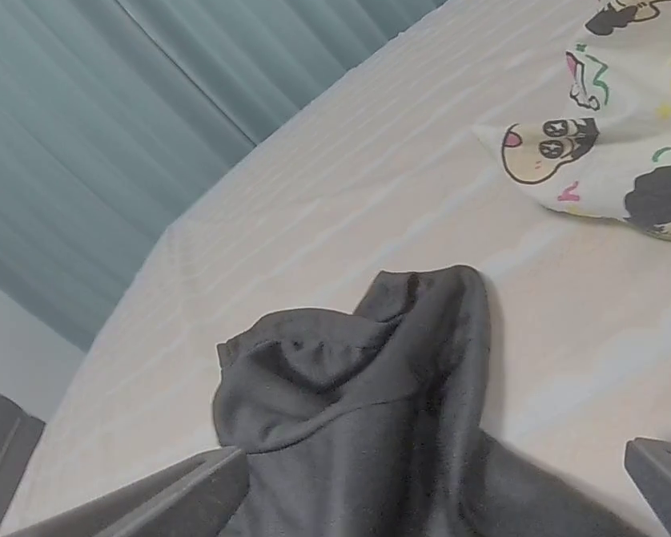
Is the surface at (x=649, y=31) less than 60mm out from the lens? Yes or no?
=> no
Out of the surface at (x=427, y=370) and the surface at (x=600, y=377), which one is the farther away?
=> the surface at (x=427, y=370)
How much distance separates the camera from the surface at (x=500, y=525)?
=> 104mm
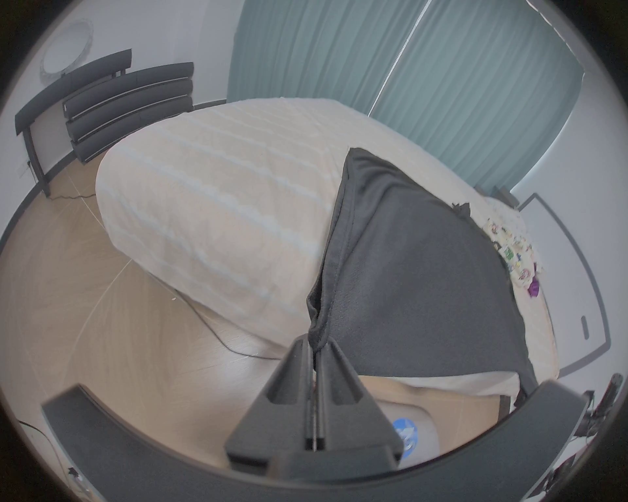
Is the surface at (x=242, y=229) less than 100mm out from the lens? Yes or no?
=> no
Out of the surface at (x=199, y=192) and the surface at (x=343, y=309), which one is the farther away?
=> the surface at (x=199, y=192)
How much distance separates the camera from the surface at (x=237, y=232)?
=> 169mm
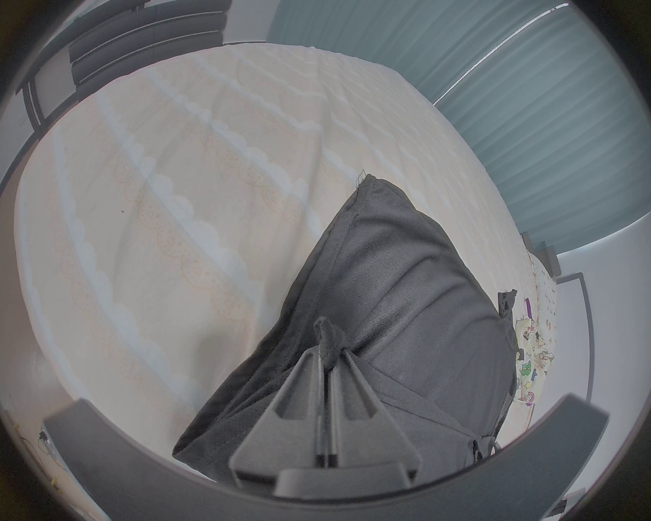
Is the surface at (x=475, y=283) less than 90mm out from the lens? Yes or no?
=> no
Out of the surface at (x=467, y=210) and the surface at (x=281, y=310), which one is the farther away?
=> the surface at (x=467, y=210)
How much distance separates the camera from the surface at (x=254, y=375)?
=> 85mm
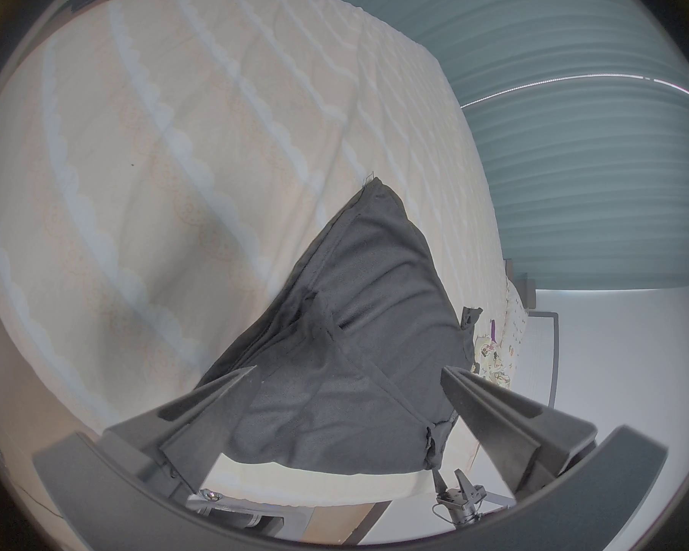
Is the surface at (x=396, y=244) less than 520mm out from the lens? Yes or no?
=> yes
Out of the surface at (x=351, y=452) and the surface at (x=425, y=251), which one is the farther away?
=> the surface at (x=425, y=251)
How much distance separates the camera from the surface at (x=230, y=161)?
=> 118mm
